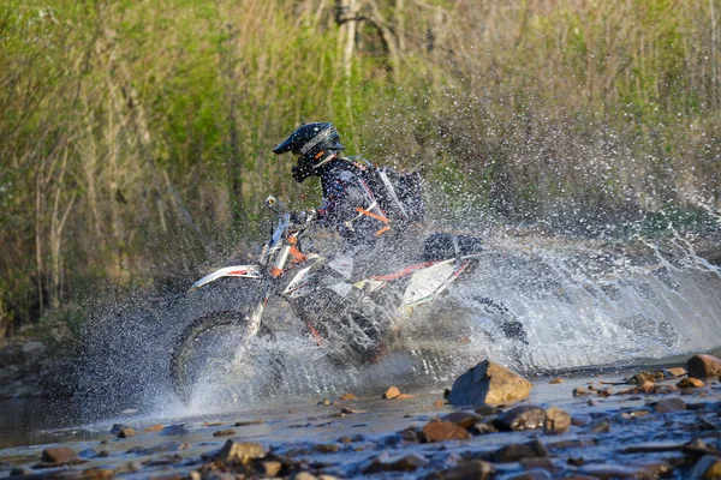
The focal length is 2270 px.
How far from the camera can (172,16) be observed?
32.7 metres

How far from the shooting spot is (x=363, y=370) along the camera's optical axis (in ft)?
58.4

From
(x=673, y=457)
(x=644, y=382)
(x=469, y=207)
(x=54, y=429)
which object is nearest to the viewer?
(x=673, y=457)

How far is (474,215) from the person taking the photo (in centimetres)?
2909

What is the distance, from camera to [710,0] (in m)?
29.0

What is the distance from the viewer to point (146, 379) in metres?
19.6

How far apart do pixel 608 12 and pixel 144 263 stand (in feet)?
23.4

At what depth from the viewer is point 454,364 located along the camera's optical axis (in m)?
17.8

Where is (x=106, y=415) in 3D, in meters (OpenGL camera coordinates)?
(-1.96, -1.36, -17.53)

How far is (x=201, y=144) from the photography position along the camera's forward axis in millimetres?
33375

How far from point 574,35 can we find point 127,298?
7.83 metres

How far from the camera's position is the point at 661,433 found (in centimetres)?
1050

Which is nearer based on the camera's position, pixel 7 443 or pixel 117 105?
pixel 7 443

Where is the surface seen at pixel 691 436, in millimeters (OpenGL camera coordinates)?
(1503, -892, -10305)

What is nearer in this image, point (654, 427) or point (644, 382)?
point (654, 427)

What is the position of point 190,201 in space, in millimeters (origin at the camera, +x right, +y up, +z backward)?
(-2445, 561, -32625)

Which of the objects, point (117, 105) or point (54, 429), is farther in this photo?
point (117, 105)

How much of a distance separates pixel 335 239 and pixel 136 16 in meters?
12.0

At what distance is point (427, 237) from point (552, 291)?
1375mm

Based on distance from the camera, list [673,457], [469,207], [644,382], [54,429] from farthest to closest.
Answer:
[469,207]
[54,429]
[644,382]
[673,457]

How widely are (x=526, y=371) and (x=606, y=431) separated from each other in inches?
253

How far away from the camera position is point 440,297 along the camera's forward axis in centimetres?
1778

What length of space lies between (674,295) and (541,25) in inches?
441
